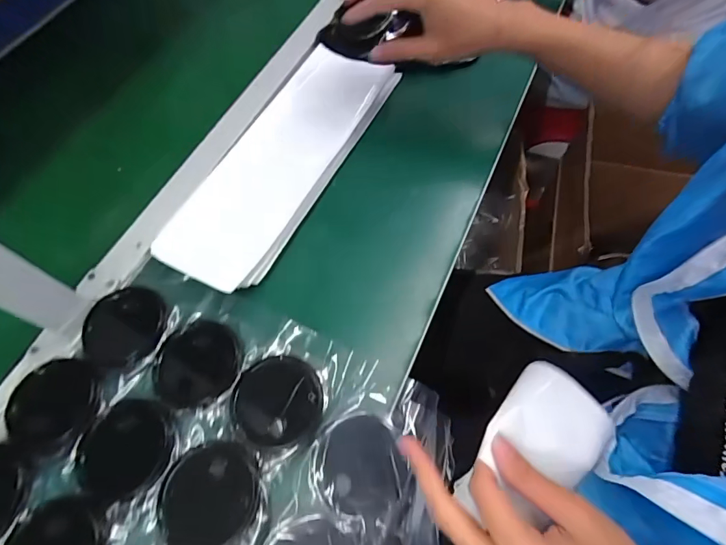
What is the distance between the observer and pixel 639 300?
363 mm

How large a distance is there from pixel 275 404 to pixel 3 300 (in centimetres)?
22.8

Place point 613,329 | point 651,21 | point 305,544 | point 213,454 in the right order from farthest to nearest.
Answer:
point 651,21 > point 613,329 > point 213,454 > point 305,544

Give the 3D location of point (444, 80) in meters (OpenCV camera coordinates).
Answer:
(0.108, -0.254, 0.556)

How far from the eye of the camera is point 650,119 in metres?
0.784

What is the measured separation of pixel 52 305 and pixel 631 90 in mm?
900

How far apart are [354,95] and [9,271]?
15.42 inches

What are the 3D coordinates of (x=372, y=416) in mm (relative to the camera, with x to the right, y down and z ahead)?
(8, 120, 350)

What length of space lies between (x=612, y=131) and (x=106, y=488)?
3.075 feet

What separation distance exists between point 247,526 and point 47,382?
0.227m

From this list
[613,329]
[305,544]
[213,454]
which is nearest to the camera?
[305,544]

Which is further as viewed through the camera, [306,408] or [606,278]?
[606,278]

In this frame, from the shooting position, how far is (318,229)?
472mm

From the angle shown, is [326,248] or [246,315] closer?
[246,315]

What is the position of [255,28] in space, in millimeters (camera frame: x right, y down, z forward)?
(-297, -675, 1162)

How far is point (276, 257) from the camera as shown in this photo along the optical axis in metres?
0.424

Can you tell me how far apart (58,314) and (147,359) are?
0.284ft

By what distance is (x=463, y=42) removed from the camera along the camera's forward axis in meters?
0.434

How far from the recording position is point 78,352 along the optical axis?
15.35 inches

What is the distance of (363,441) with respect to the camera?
0.341m

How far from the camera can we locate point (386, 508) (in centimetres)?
32.0

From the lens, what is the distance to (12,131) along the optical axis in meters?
0.662

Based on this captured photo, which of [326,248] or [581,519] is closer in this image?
[581,519]
